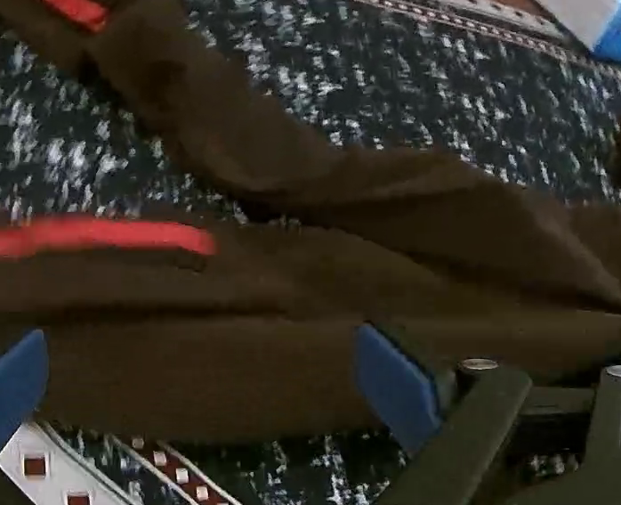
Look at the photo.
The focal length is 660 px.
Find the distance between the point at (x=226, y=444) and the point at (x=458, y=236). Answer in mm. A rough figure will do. 142 mm
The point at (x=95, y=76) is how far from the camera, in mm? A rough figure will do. 294 mm
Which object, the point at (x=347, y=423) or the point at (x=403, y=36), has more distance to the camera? the point at (x=403, y=36)
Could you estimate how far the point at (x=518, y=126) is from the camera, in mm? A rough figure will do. 403 mm
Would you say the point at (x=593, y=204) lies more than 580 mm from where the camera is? no
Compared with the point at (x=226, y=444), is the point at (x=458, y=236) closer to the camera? no
